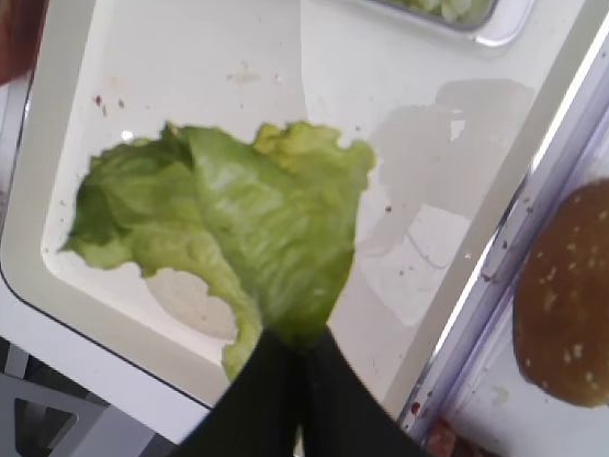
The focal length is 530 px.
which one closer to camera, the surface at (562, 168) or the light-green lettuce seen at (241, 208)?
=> The light-green lettuce seen at (241, 208) is nearer.
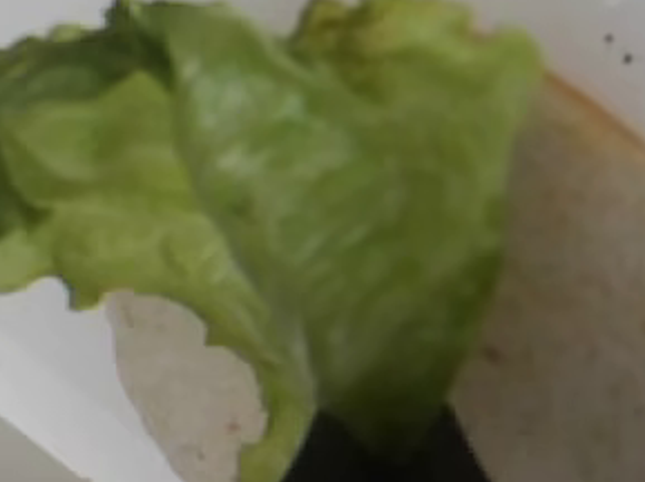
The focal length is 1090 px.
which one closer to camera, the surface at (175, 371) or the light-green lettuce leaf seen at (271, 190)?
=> The light-green lettuce leaf seen at (271, 190) is nearer.
